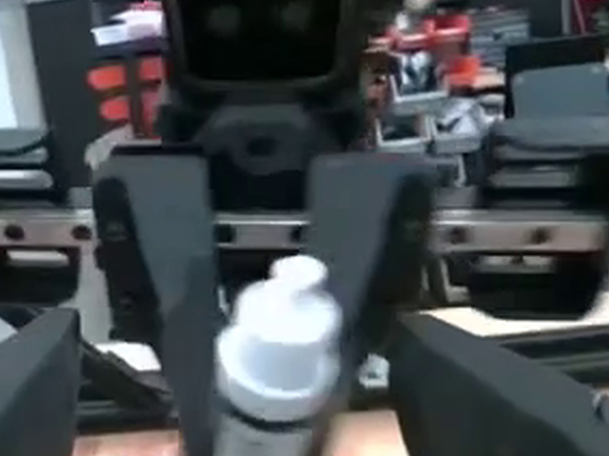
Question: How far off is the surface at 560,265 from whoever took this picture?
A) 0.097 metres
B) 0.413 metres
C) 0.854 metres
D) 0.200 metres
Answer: D

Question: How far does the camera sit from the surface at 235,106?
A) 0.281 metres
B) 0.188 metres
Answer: B

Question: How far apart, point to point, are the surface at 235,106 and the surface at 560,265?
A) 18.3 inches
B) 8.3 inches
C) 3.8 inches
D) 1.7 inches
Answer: C

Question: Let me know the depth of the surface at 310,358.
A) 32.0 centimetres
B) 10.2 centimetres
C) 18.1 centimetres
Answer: B

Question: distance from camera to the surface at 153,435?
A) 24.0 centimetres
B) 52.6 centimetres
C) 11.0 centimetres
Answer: B

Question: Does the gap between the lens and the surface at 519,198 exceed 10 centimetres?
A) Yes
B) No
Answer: A

